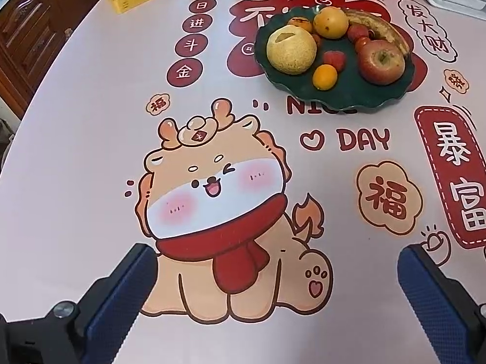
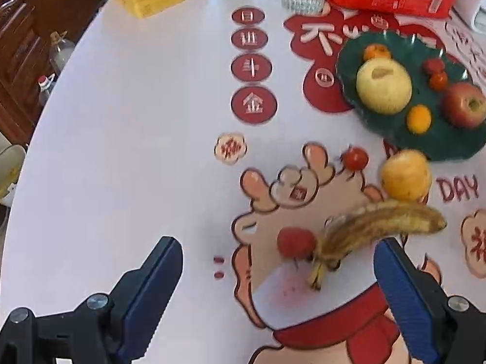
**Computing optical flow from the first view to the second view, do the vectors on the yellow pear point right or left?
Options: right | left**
right

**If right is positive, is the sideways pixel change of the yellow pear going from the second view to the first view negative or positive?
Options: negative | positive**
negative

